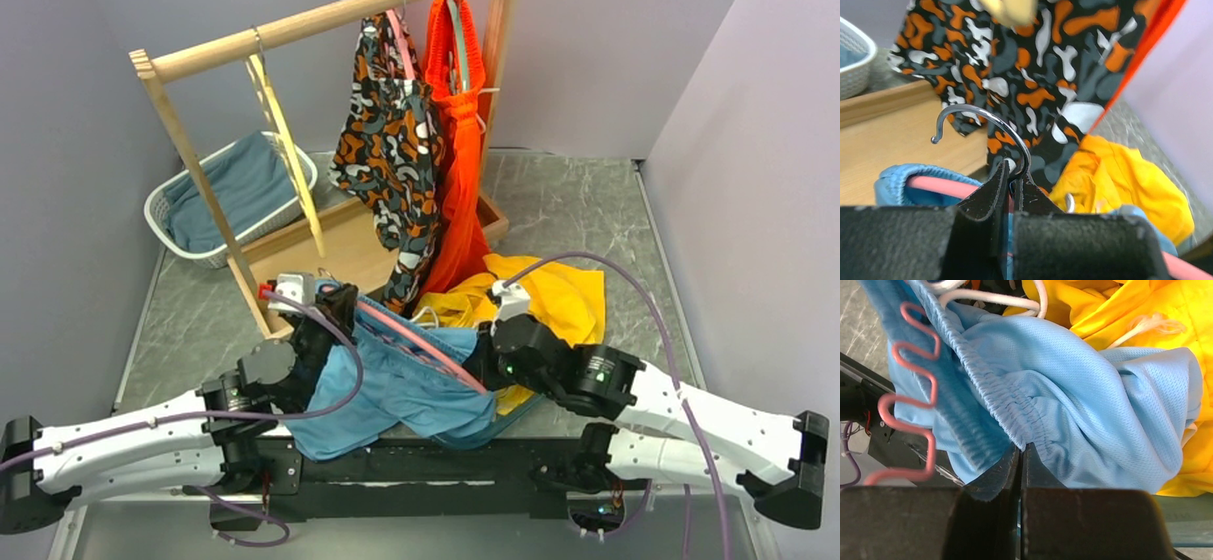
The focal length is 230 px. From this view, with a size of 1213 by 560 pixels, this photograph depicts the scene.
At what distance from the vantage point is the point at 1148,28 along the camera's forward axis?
9.03 inches

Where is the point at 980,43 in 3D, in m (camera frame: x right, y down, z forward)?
(-0.088, -0.182, 0.437)

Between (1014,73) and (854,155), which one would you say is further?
(854,155)

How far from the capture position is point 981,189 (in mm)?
97

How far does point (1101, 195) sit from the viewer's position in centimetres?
39.1

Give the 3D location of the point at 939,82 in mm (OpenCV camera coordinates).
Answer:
(-185, -121, 492)

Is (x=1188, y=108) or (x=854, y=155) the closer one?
(x=854, y=155)

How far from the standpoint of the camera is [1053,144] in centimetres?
21.7

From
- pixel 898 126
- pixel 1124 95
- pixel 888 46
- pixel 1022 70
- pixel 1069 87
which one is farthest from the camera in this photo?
pixel 1124 95

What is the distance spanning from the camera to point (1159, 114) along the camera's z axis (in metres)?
0.774

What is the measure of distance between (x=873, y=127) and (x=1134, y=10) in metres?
0.442

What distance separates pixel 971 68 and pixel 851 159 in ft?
0.823

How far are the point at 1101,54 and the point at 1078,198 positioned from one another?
0.708 ft

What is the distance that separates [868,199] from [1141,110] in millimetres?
841

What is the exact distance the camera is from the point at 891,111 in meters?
0.454

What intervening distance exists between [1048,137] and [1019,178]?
11.5 centimetres

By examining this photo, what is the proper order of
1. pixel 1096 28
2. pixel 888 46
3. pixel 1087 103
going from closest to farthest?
pixel 1087 103, pixel 1096 28, pixel 888 46

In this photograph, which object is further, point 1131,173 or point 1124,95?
point 1124,95

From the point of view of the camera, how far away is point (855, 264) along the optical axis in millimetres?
29

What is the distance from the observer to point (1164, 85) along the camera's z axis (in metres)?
0.759

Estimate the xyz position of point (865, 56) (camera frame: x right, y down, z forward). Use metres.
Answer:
(-0.318, -0.165, 0.451)

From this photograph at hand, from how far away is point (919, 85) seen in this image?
46.5cm

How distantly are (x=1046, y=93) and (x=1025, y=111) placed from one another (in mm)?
49
